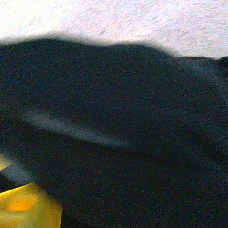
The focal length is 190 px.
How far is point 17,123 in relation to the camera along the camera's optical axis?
0.07 meters

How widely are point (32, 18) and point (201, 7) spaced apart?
305 millimetres

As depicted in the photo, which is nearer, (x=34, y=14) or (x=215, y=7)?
(x=215, y=7)

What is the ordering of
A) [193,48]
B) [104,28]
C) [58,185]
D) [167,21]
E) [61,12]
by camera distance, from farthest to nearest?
[61,12] > [104,28] > [167,21] > [193,48] > [58,185]

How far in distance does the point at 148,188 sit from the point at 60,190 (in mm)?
32

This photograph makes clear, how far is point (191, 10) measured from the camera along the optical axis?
0.29m

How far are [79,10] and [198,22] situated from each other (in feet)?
0.67

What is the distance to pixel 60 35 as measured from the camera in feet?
1.09

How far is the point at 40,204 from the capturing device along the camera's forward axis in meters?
0.06

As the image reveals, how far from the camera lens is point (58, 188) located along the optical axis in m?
0.06

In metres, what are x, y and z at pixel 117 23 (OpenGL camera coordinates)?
(0.005, 0.151, -0.312)

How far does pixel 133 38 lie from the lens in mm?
297

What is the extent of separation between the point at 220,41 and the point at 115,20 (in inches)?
6.42

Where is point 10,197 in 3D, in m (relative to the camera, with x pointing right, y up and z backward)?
(-0.040, -0.032, -0.067)

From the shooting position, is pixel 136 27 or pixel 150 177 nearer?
pixel 150 177

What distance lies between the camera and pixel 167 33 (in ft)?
0.94

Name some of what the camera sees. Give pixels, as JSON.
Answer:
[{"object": "black cloth", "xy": [128, 133]}]

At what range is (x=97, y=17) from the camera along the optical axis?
0.33 meters
